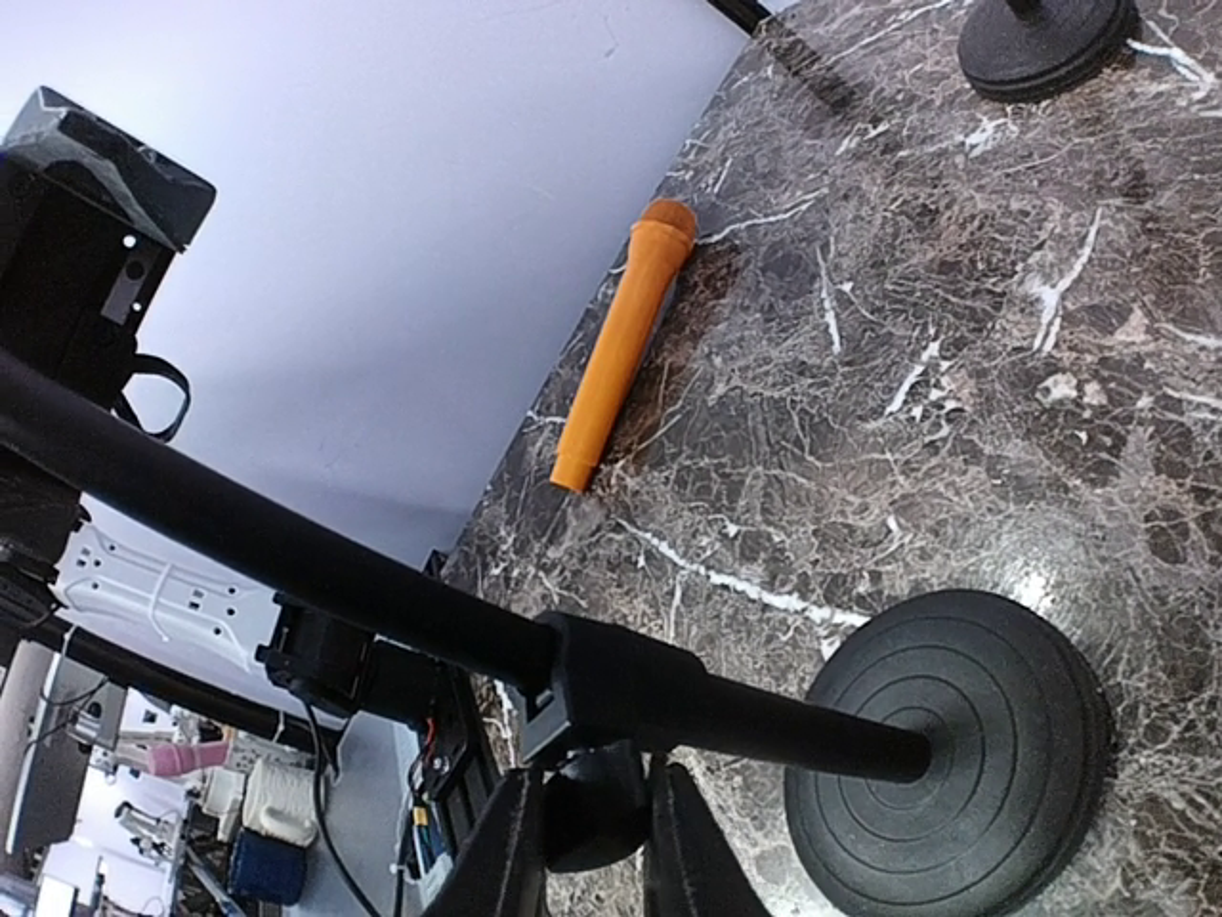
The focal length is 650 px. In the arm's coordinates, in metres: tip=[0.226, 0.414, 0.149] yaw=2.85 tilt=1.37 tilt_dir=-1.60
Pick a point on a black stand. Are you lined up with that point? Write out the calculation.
Black stand: pixel (1024, 48)
Going straight down, the gripper lands at: (942, 833)
Error right in the picture ~ 0.199 m
Error up in the picture ~ 0.277 m
Picture right, in the arm's axes = (cos(yaw), sin(yaw)) = (cos(2.85), sin(2.85)) = (-0.958, 0.287)
Picture up, in the arm's axes = (-sin(yaw), cos(yaw)) = (-0.287, -0.958)
Move = error right * picture right + error up * picture up = 0.199 * (-0.958, 0.287) + 0.277 * (-0.287, -0.958) = (-0.270, -0.208) m
New position = tip + move = (0.226, 0.414) + (-0.270, -0.208) = (-0.044, 0.206) m
Length of the move = sqrt((-0.270)**2 + (-0.208)**2) = 0.341 m
Lined up (within 0.02 m)? 0.341 >= 0.02, so no
